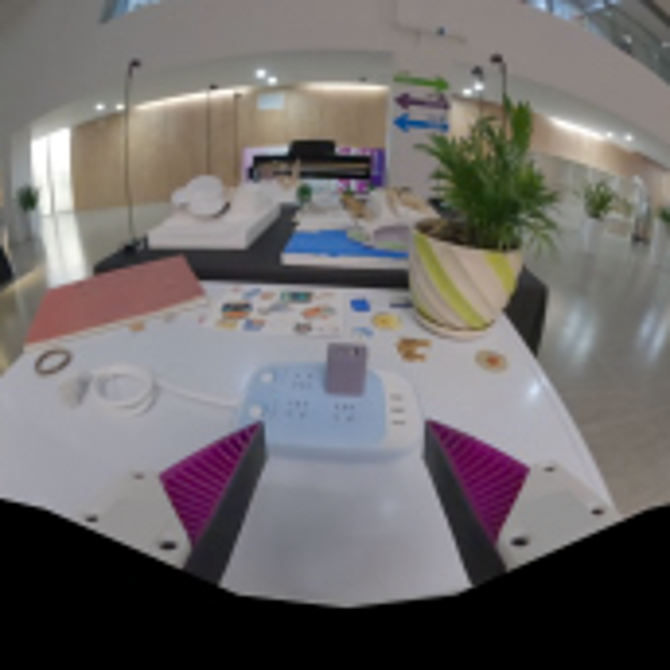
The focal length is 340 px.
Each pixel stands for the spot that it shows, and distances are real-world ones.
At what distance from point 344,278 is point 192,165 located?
542.5 centimetres

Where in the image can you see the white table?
(68, 442)

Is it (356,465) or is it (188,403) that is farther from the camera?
(188,403)

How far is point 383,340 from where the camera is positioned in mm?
492

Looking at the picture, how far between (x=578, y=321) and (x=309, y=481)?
109.16 inches

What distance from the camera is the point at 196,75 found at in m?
3.184

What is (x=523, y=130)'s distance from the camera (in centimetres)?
38.5

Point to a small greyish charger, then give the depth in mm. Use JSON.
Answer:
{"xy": [344, 368], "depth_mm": 324}

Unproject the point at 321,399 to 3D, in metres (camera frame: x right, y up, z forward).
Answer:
(-0.014, -0.064, 0.335)

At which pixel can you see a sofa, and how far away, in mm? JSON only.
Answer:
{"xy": [216, 223], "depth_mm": 937}

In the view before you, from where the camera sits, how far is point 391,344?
1.585ft

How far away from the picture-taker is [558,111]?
3.336 m

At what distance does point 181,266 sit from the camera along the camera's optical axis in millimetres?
676

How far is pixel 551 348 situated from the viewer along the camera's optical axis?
75.37 inches

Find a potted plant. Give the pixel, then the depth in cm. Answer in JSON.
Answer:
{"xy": [488, 208], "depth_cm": 39.3}

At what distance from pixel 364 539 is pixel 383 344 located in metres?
0.294

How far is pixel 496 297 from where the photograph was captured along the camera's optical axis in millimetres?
433

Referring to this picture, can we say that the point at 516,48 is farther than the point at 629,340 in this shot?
Yes

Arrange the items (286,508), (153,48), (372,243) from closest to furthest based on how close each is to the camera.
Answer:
(286,508)
(372,243)
(153,48)

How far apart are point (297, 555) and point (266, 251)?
2.584ft

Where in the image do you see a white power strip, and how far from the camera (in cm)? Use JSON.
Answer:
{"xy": [325, 407], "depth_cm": 32.6}

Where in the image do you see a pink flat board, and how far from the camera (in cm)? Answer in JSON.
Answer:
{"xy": [107, 305], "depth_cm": 52.3}

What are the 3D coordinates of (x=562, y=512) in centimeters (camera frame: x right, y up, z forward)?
(6.3, -5.3, 6.9)
